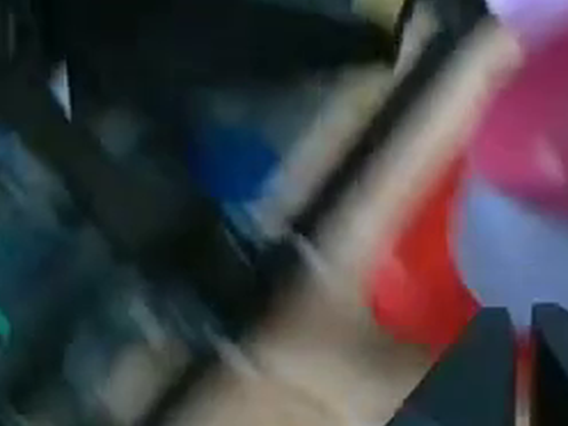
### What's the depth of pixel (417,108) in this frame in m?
0.723

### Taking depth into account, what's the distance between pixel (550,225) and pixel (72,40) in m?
0.331

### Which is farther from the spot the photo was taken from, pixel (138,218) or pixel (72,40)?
pixel (138,218)

